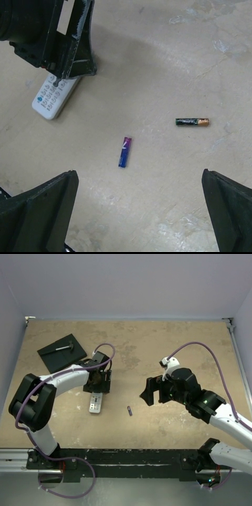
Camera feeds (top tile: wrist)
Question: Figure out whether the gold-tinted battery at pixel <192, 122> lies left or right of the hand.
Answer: My answer: right.

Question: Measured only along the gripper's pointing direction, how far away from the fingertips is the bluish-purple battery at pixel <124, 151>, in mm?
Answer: Roughly 115 mm.

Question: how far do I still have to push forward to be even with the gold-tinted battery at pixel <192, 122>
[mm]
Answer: Something like 130 mm.

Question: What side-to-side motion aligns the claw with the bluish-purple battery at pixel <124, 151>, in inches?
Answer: Close to 1 in to the left.

